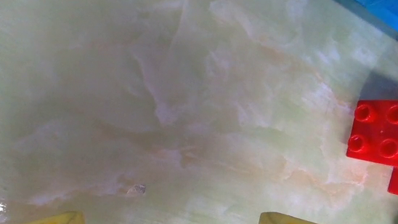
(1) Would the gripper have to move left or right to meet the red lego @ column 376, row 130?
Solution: Right for the red lego @ column 376, row 130.
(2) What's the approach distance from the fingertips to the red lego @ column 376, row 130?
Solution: Around 0.053 meters to go.
